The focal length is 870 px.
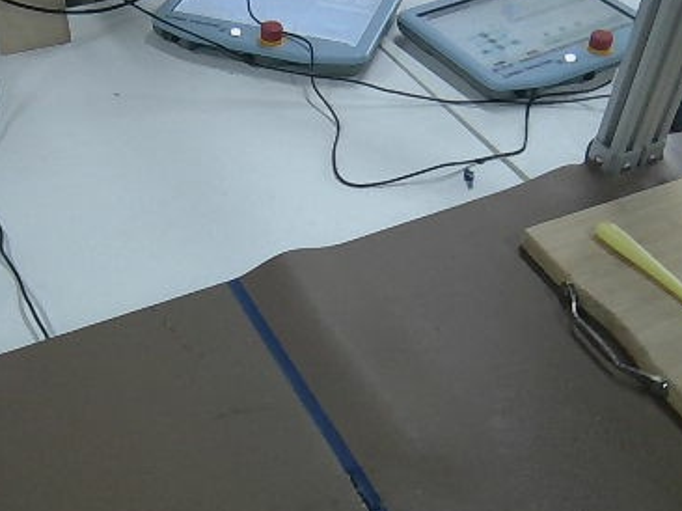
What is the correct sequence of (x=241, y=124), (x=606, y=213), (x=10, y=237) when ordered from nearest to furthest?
(x=606, y=213)
(x=10, y=237)
(x=241, y=124)

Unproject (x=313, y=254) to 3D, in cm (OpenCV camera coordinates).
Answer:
(-2.2, -0.1, 70.8)

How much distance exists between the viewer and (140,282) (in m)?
0.82

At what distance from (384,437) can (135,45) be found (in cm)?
75.2

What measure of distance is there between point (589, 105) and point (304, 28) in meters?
0.37

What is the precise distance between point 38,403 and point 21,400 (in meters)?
0.01

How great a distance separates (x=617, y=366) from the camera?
2.113 feet

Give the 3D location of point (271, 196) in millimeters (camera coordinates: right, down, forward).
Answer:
(-75, -63, 935)

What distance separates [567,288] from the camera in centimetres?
69.1

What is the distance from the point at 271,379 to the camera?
617 millimetres

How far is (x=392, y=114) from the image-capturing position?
106.6 cm

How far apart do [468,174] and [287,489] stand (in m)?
0.53

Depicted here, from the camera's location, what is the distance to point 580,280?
68.8 centimetres

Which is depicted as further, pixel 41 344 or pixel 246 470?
pixel 41 344

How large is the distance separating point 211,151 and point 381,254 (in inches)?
13.47

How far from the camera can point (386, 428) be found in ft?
1.95

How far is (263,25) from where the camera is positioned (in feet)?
3.65

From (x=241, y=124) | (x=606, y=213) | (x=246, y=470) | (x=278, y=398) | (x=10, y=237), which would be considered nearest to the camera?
(x=246, y=470)

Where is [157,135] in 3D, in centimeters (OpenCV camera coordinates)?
(-21.3, -13.9, 100.4)

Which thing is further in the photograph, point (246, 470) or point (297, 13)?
point (297, 13)

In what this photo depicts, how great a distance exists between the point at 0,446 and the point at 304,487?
8.00 inches

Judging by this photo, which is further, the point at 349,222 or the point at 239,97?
the point at 239,97

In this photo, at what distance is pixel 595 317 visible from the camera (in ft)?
2.22
